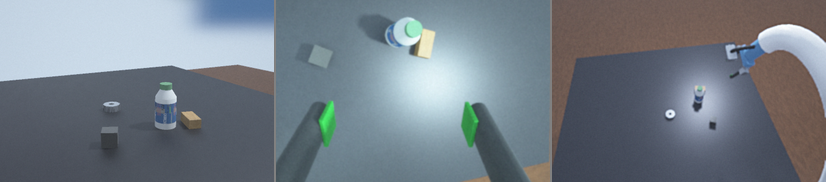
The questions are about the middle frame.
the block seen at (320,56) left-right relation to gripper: Left.
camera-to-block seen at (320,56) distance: 16.4 inches.
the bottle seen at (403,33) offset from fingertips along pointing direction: 11.8 inches.
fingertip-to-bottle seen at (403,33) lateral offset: Right by 0.3 inches.
